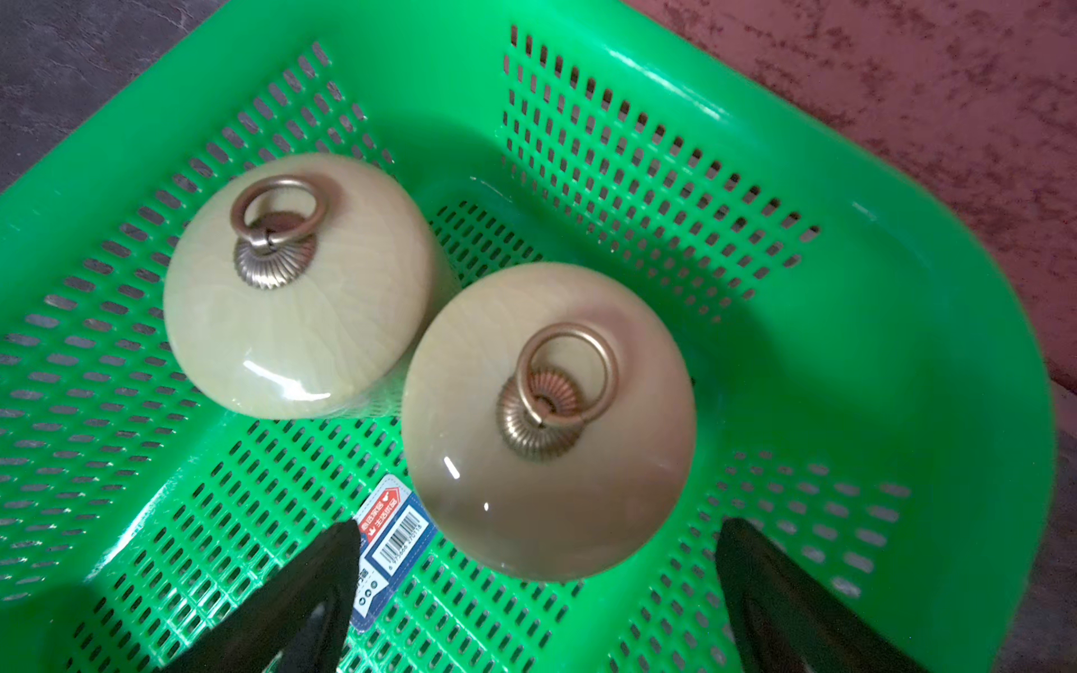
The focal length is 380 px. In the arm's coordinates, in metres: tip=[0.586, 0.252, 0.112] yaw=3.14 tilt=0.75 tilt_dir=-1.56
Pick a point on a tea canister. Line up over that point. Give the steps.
Tea canister: pixel (547, 419)
Where the gripper would land: (533, 546)
Gap right in the image ~ 0.003 m
Gap up in the image ~ 0.028 m
Image right, in the arm's axes = (cos(yaw), sin(yaw)) = (cos(3.14), sin(3.14)) = (-1.000, 0.002)
Image up, in the arm's axes = (-sin(yaw), cos(yaw)) = (-0.002, -1.000)
Move = gap right * image right + gap up * image up = 0.003 * (-1.000, 0.002) + 0.028 * (-0.002, -1.000) = (-0.003, -0.028) m
Target = tip + move = (0.586, 0.252) + (-0.003, -0.028) = (0.583, 0.224) m
Length of the move = sqrt((-0.003)**2 + (-0.028)**2) = 0.028 m
Lined up already (within 0.02 m)? 0.028 >= 0.02, so no
